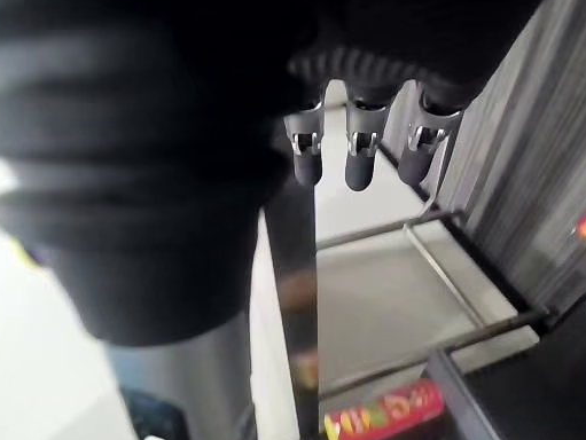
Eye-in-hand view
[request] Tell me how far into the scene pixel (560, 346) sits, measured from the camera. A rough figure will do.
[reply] 68cm
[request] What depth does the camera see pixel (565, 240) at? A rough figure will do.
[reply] 77cm
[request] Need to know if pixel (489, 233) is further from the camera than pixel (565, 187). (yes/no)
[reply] yes
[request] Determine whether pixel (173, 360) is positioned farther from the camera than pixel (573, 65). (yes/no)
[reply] no
